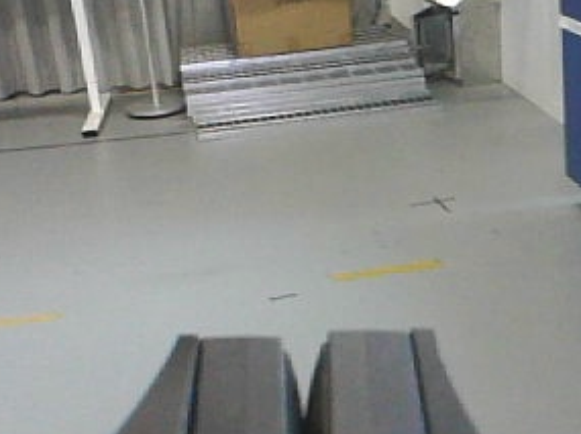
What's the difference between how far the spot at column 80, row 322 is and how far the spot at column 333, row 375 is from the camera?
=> 230 cm
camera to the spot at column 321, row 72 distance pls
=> 411 cm
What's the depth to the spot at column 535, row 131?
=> 354 cm
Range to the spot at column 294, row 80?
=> 405 cm
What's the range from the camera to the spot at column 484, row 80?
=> 431 cm
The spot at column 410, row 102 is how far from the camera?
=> 407 cm
